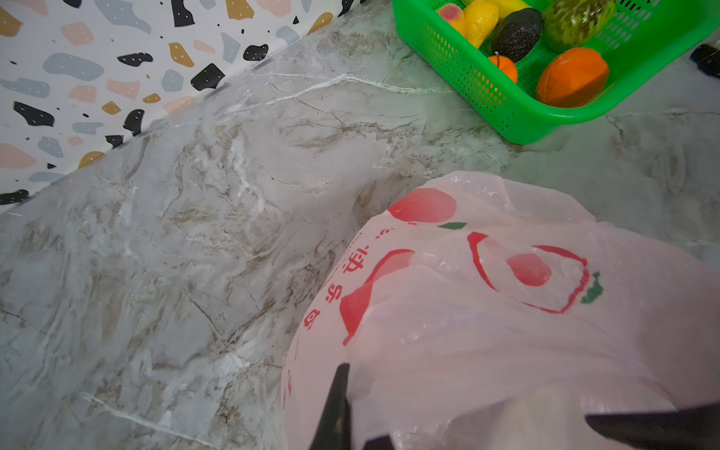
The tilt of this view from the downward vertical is 20°.
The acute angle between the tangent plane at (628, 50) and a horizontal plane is 62°.
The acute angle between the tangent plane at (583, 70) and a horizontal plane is 13°.
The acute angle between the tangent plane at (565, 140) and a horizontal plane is 0°.
